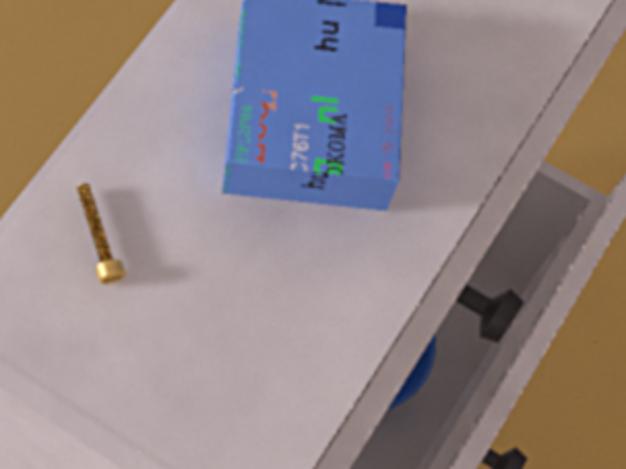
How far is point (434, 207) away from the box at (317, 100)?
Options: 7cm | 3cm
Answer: 7cm
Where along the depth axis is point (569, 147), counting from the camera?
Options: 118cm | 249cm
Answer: 118cm
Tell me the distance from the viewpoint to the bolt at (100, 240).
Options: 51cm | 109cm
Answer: 51cm
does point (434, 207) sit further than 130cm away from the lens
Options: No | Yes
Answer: No
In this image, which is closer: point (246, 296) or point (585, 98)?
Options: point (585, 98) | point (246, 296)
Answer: point (246, 296)
